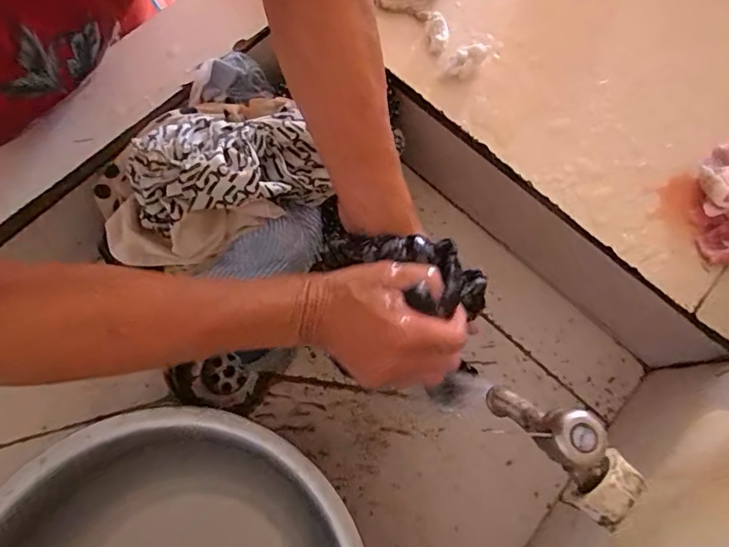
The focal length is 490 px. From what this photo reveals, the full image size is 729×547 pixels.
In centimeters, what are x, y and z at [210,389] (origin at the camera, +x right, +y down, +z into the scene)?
(-17.2, 12.8, 56.1)

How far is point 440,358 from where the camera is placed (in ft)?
1.096

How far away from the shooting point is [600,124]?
1.588 feet

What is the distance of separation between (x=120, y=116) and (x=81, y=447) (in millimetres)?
306

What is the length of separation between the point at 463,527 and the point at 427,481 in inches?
2.05

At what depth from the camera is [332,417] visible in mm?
534

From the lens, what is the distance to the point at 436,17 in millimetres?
489

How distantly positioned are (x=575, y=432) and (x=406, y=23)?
1.376 feet

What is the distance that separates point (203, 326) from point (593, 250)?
35.7 centimetres

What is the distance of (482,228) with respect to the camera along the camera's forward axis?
58.8 cm

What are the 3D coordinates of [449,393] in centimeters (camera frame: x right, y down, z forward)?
(6.6, 9.3, 39.5)

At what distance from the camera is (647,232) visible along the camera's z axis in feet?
1.483

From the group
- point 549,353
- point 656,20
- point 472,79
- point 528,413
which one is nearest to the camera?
point 528,413

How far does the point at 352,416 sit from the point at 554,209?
29.6 centimetres

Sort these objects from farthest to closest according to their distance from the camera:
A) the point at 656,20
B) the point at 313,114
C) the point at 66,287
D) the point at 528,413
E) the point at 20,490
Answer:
the point at 656,20
the point at 20,490
the point at 313,114
the point at 528,413
the point at 66,287

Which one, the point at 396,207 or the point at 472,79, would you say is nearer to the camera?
the point at 396,207

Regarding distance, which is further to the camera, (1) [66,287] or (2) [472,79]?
(2) [472,79]

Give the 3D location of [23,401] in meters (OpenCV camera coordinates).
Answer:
(-0.408, 0.152, 0.601)

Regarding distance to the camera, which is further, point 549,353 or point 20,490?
point 549,353

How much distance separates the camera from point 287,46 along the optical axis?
345 mm

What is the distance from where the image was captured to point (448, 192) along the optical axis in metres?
0.581

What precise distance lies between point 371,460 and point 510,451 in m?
0.143

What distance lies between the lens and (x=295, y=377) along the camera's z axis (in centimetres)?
53.6
